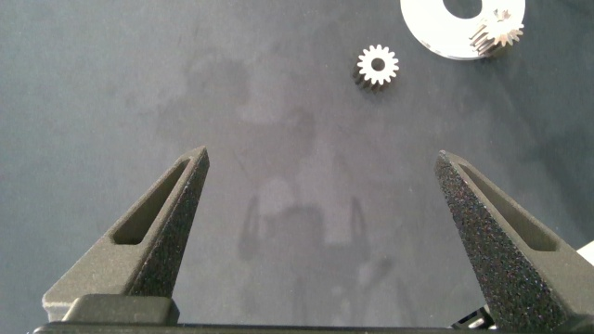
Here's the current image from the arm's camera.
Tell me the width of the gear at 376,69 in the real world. 3.9 centimetres
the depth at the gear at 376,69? 31.7 centimetres
